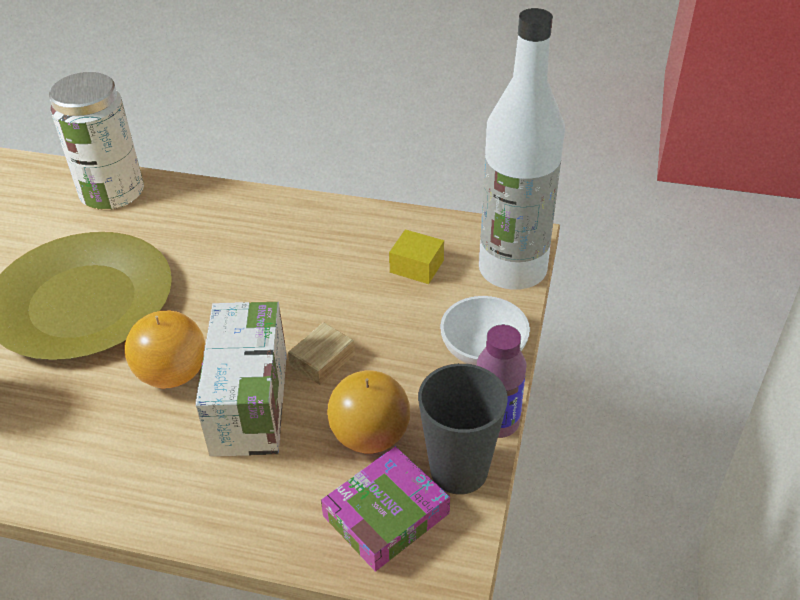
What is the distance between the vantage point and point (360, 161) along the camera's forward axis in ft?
7.303

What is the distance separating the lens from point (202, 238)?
3.546 ft

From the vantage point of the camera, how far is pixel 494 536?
79.4 centimetres

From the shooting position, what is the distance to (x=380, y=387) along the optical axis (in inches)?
32.51

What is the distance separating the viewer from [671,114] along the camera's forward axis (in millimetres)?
2020

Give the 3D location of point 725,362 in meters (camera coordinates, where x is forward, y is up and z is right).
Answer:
(1.750, -0.118, 0.613)

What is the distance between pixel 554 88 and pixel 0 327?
5.869 feet

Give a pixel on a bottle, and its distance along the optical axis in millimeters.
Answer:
(522, 165), 895 millimeters

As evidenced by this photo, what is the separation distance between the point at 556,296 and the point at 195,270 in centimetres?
100.5

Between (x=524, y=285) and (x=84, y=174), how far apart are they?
0.523 metres

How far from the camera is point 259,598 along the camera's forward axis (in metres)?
1.425

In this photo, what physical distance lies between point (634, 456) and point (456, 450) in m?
0.919

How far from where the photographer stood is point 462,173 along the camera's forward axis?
2.185 meters

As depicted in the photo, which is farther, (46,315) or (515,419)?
(46,315)

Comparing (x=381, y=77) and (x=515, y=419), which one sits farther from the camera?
(x=381, y=77)

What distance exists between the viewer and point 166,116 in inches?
93.68

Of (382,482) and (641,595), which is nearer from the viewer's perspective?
(382,482)

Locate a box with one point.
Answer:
(385, 507)

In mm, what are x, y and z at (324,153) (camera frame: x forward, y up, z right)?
(2252, 355, -183)
